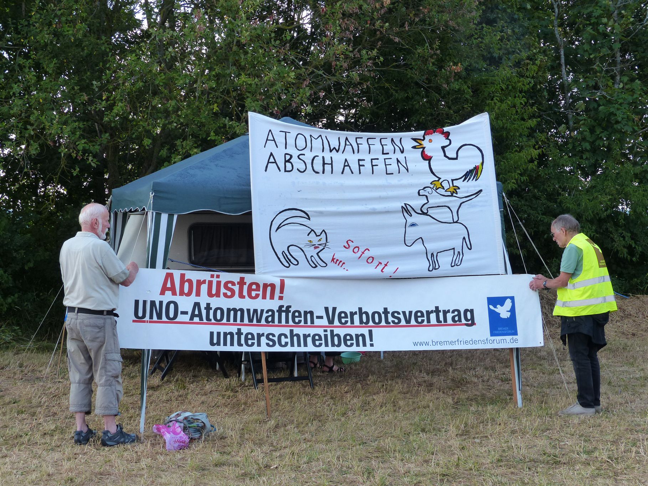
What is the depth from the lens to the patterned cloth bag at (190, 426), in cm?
470.7
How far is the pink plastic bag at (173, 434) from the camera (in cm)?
448.4
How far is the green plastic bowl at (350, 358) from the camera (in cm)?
732.0
